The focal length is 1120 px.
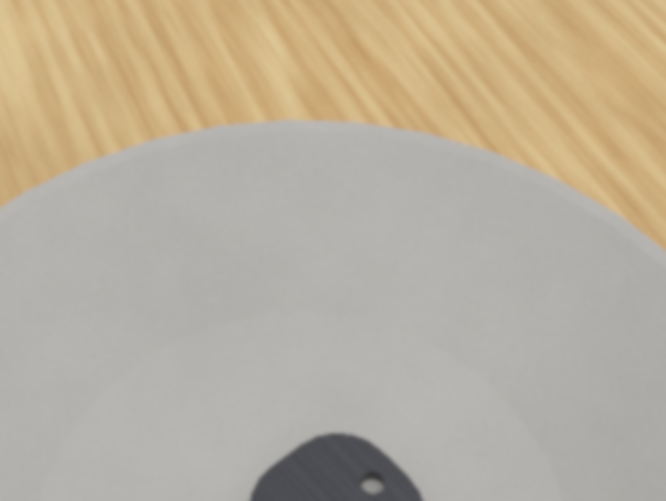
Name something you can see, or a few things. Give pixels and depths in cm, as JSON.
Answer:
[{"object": "plate", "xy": [251, 335], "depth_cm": 21.0}]

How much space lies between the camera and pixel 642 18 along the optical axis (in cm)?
28.0

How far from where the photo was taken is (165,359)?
206 millimetres

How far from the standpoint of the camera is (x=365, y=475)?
7.43 inches

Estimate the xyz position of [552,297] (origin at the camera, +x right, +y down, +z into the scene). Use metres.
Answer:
(0.040, 0.008, 0.205)

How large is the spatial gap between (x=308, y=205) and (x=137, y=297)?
3.8cm

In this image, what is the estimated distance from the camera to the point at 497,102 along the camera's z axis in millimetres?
259

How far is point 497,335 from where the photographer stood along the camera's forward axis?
20.6 cm

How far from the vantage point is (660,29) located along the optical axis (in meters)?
0.277

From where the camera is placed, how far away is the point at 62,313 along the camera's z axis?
203 millimetres

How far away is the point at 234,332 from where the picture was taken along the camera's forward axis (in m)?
0.210

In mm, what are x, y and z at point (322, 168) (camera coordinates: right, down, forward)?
(-2, -16, 218)
